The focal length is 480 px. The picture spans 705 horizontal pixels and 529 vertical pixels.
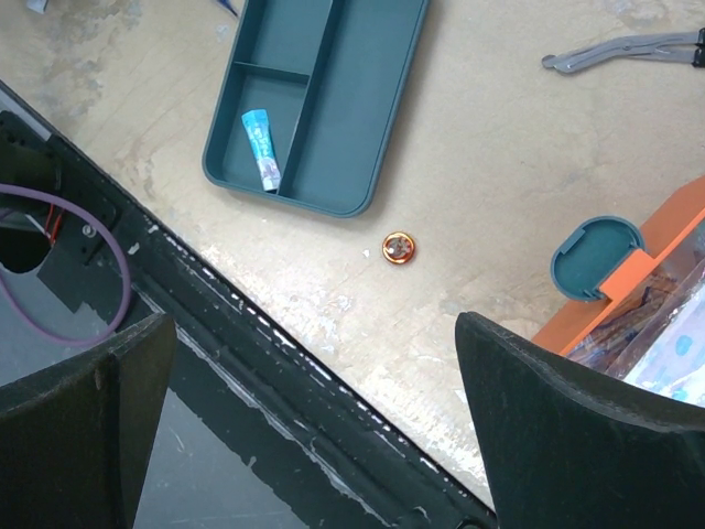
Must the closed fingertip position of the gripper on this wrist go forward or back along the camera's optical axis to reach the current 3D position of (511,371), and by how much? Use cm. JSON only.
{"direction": "back", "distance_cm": 4.0}

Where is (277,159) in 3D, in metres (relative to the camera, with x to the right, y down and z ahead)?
(-0.068, -0.093, 0.423)

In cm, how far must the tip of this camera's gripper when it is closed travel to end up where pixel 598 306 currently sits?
17.5

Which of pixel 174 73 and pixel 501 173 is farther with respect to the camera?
pixel 174 73

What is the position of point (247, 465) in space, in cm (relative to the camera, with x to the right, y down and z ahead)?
(-9.3, 17.7, 41.2)

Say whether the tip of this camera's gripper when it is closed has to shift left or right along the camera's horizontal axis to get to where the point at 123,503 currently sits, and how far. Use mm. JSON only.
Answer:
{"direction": "left", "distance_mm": 41}

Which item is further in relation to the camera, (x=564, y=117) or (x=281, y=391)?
(x=281, y=391)

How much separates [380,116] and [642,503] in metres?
0.370

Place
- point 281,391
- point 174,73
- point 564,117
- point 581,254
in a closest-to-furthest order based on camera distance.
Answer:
1. point 581,254
2. point 564,117
3. point 281,391
4. point 174,73

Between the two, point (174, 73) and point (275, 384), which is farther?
point (174, 73)

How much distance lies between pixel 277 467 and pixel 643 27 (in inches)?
17.48

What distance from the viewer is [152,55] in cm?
46.3

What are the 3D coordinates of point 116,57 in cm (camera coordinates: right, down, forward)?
(-24.2, -21.2, 47.4)

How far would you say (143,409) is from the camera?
0.119 metres

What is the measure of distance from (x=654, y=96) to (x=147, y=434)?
39.3 centimetres

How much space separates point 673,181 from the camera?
35.0cm

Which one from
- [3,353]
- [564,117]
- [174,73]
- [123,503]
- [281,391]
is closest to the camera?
[123,503]

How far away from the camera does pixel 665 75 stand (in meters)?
0.354

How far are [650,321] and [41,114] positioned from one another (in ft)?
1.929

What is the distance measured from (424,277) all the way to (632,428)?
322 mm

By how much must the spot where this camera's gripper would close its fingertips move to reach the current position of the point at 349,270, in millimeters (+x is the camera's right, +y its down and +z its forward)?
(9, -12, 256)

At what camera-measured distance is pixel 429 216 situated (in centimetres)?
39.1

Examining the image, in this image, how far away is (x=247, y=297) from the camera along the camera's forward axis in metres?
0.429

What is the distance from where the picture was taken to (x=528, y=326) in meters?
0.370

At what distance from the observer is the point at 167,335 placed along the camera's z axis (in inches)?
5.48

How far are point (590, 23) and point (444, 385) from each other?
0.294 m

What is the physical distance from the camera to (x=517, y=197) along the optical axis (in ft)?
1.231
